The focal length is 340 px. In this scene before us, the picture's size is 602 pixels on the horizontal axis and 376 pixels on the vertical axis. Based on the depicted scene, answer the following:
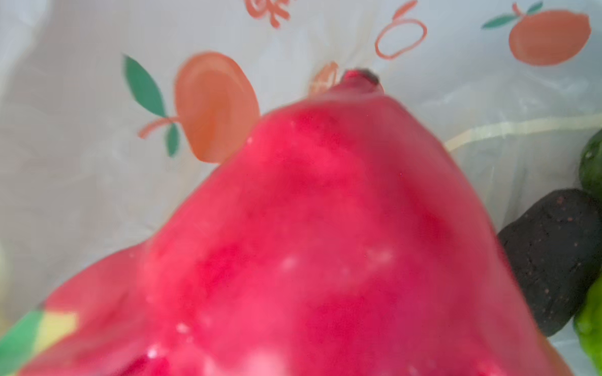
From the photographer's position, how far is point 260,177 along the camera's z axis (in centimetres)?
6.5

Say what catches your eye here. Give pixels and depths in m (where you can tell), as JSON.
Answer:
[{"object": "dark fruit", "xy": [553, 256], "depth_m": 0.165}, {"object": "dragon fruit", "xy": [327, 299]}]

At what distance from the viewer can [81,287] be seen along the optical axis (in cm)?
6.4

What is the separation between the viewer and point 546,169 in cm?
21.8

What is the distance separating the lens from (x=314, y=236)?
0.056m

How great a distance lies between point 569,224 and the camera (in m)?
0.170

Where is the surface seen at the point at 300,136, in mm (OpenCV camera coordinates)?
(0, -9, 65)

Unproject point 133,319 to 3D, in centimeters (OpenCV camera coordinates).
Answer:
(-2.7, 2.1, 5.8)

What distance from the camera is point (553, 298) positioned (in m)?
0.159

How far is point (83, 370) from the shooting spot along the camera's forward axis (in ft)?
0.175

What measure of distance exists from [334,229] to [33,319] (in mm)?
53

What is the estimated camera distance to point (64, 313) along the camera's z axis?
6.0cm

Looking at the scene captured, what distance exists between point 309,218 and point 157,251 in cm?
3.0
